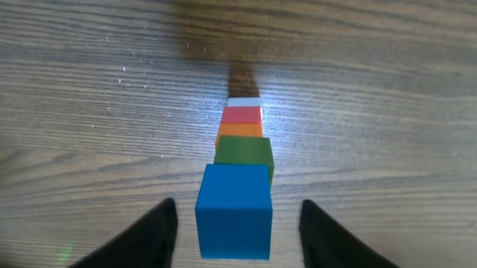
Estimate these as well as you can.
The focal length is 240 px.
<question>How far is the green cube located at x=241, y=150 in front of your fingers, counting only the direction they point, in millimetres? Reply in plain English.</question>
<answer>Counting only the direction the gripper points, the green cube located at x=241, y=150 is ahead of the jaw tips by 27mm.</answer>
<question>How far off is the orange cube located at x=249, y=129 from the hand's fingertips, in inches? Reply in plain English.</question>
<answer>The orange cube located at x=249, y=129 is located 2.1in from the end effector's fingertips.</answer>
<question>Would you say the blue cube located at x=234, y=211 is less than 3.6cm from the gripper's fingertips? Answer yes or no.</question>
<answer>yes</answer>
